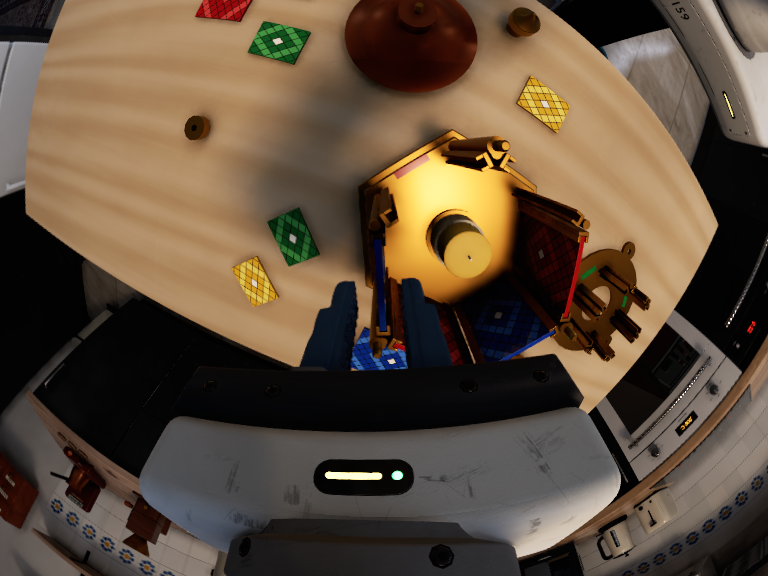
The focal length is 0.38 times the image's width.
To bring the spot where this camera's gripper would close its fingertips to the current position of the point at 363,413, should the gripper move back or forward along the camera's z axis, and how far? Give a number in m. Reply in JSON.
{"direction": "back", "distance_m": 0.101}

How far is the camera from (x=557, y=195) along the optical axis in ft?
0.818

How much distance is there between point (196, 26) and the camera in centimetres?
16.4

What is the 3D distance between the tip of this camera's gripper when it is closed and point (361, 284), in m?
0.132

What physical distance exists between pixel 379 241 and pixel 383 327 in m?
0.056

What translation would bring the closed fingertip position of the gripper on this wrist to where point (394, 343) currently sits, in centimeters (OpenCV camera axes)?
(1.0, 3.2, 2.4)

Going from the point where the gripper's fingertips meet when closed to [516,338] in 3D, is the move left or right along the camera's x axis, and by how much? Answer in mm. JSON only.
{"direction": "right", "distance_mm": 102}

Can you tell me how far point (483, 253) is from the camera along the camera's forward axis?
20.8cm

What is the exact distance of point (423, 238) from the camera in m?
0.254

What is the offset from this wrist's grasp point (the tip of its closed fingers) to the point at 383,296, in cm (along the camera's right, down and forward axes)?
(0.2, 0.1, 0.8)

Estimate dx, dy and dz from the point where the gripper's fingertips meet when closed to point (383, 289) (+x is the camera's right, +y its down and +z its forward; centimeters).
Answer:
(0.2, -0.3, 0.6)

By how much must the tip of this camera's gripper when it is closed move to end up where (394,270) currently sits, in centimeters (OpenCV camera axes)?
(1.2, -2.0, 10.4)

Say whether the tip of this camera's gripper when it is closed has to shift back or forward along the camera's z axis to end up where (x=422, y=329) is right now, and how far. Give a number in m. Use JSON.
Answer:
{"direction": "back", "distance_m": 0.051}

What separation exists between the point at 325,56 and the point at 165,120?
179 millimetres

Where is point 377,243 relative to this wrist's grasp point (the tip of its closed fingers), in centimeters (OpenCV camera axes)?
(-0.1, -2.8, -0.7)

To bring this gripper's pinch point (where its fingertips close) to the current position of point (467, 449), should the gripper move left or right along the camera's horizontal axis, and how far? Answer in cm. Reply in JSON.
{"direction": "right", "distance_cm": 2.0}

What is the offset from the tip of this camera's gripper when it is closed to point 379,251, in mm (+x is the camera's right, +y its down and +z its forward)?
(0, -24, -5)

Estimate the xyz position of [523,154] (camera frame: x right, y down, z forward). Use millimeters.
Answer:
(131, -125, 233)

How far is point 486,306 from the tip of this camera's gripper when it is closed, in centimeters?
13.1
